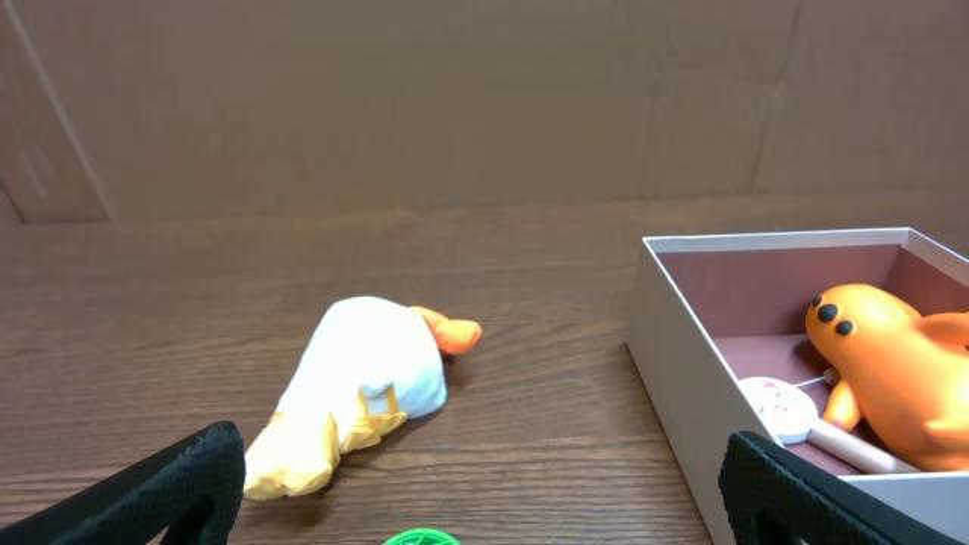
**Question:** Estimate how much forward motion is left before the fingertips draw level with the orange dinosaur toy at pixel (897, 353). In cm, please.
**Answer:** about 16.3 cm

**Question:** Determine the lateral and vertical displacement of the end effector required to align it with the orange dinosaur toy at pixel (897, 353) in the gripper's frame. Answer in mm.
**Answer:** 238 mm to the right; 93 mm down

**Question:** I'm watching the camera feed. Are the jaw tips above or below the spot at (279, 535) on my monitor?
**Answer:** above

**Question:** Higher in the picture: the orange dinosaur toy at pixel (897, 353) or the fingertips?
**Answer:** the orange dinosaur toy at pixel (897, 353)

